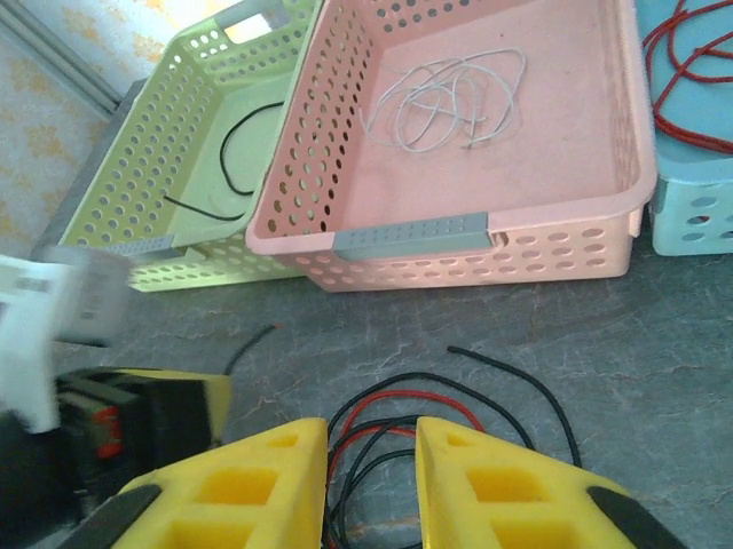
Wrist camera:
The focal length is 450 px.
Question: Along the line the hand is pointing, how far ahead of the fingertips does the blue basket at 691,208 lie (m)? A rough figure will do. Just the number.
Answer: 0.11

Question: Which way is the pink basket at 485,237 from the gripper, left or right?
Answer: right

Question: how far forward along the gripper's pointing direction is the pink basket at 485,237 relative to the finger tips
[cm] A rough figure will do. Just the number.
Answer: 11

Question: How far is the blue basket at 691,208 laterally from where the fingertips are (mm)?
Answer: 136 to the right

